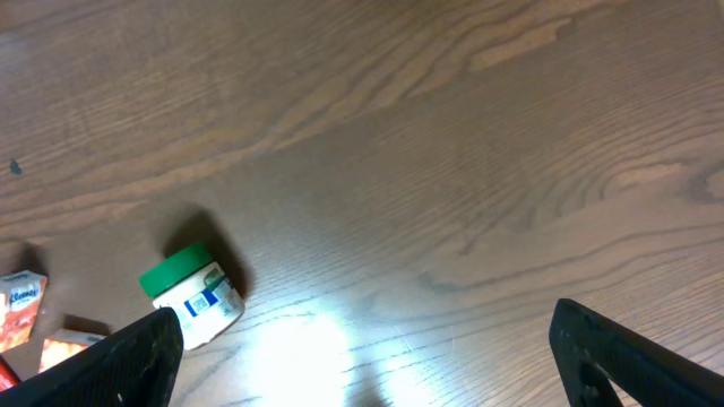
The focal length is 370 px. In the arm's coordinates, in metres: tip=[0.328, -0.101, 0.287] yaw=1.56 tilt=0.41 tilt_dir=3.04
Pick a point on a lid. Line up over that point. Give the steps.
Lid: pixel (179, 266)
Where the gripper would land: (349, 228)
Error right in the picture ≈ -0.157 m
Error up in the picture ≈ -0.031 m
Picture right, in the arm's axes = (cos(yaw), sin(yaw)) = (cos(1.56), sin(1.56)) = (0.011, 1.000)
Picture up, in the arm's axes = (-sin(yaw), cos(yaw)) = (-1.000, 0.011)
Move = error right * picture right + error up * picture up = -0.157 * (0.011, 1.000) + (-0.031) * (-1.000, 0.011) = (0.029, -0.157) m
Target = tip + move = (0.328, -0.101) + (0.029, -0.157) = (0.357, -0.258) m
Distance to move = sqrt(0.029^2 + (-0.157)^2) = 0.160 m
Lined up before moving (within 0.02 m)? 0.160 >= 0.02, so no
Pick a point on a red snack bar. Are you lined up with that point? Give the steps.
Red snack bar: pixel (20, 284)
Where the gripper would land: (349, 228)
Error right in the picture ≈ -0.326 m
Error up in the picture ≈ -0.055 m
Picture right, in the arm's axes = (cos(yaw), sin(yaw)) = (cos(1.56), sin(1.56)) = (0.011, 1.000)
Picture up, in the arm's axes = (-sin(yaw), cos(yaw)) = (-1.000, 0.011)
Move = error right * picture right + error up * picture up = -0.326 * (0.011, 1.000) + (-0.055) * (-1.000, 0.011) = (0.051, -0.327) m
Target = tip + move = (0.328, -0.101) + (0.051, -0.327) = (0.379, -0.428) m
Distance to move = sqrt(0.051^2 + (-0.327)^2) = 0.331 m
Lined up (within 0.02 m)? 0.331 >= 0.02, so no
